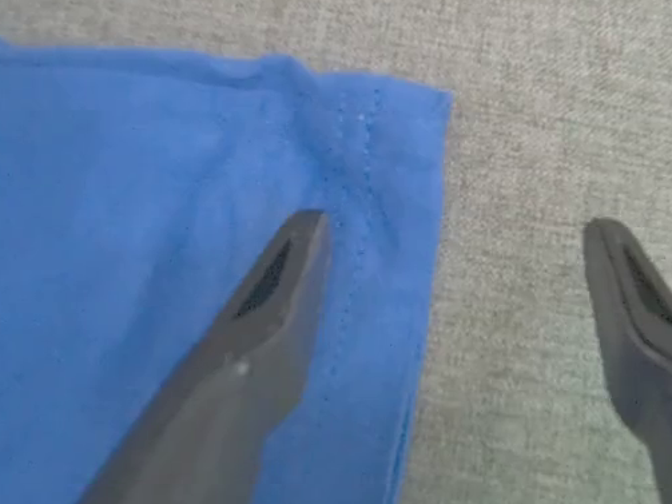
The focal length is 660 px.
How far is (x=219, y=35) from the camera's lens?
12.3cm

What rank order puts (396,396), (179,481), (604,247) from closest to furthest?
(179,481) < (604,247) < (396,396)

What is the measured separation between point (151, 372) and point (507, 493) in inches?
2.44

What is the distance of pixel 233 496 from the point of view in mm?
79

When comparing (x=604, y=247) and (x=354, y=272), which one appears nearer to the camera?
(x=604, y=247)

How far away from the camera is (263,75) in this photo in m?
0.118

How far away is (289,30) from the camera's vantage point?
0.401 ft

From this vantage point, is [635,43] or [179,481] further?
[635,43]

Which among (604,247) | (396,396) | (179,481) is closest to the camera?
(179,481)

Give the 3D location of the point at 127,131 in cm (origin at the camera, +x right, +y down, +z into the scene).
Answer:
(-3.6, -2.1, 12.0)

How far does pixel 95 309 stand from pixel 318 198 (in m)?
0.041

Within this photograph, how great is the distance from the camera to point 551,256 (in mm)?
114

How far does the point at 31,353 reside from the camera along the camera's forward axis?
11.9 cm

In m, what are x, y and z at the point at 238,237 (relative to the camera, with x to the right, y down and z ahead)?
(-0.016, -0.003, 0.116)

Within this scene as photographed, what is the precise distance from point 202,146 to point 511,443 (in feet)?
0.240

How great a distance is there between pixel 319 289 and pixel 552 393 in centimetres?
4.5

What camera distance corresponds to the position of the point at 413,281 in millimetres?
114

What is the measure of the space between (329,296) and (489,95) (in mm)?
46

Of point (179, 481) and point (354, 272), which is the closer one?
point (179, 481)

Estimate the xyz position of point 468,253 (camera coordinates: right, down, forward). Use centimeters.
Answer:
(2.4, 0.0, 11.5)

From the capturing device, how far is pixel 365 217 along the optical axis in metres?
0.115

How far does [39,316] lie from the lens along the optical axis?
0.119m

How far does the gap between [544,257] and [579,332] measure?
0.046ft
